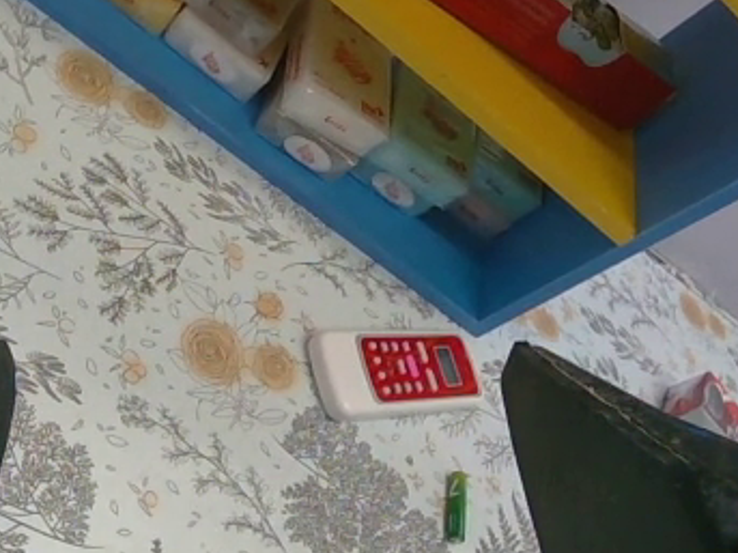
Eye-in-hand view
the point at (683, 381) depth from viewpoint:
31.3 in.
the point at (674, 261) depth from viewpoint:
35.6 in.
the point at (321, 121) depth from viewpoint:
20.9 in.
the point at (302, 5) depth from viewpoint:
21.7 in.
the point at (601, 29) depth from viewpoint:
20.5 in.
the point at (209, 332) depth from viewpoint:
18.2 in.
